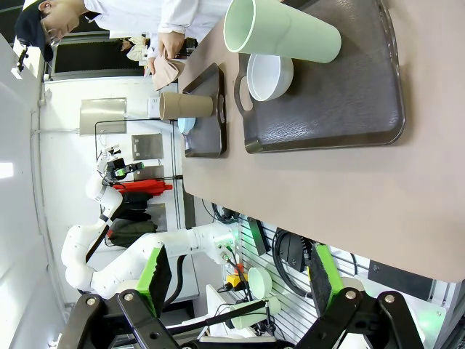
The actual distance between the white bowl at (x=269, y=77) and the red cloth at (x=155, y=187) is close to 400.9cm.
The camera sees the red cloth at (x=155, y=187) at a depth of 424.4cm.
